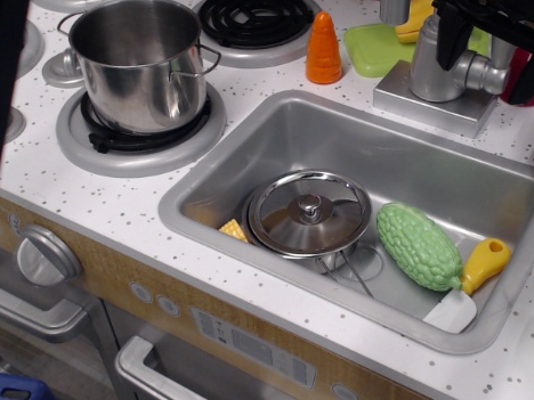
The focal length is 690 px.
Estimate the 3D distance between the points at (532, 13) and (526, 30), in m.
0.025
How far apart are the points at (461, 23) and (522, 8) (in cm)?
4.0
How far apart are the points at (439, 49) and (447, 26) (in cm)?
2.0
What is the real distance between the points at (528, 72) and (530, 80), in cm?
0.6
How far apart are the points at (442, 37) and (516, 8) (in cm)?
5.5
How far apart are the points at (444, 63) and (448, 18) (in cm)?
3.7
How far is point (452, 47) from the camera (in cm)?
45.3
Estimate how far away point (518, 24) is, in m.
0.434
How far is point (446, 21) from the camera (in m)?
0.440
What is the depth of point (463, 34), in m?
0.467
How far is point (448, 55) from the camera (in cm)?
46.0
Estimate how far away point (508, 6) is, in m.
0.413
